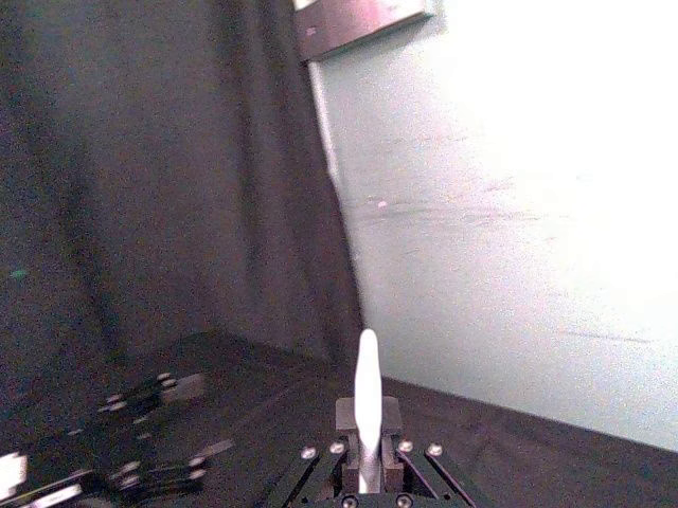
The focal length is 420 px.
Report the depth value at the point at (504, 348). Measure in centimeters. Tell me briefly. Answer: Estimated at 73.9 centimetres.
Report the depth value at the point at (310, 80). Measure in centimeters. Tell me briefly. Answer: Estimated at 80.9 centimetres.
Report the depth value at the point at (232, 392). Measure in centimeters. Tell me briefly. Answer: Estimated at 56.5 centimetres.
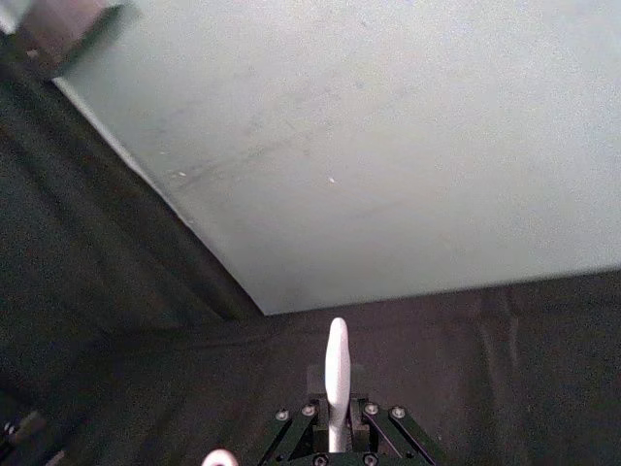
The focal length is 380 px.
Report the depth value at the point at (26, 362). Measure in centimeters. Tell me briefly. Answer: Estimated at 76.8 centimetres.
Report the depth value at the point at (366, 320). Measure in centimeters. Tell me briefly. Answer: Estimated at 43.5 centimetres.
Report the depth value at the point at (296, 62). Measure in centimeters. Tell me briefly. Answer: Estimated at 60.6 centimetres.
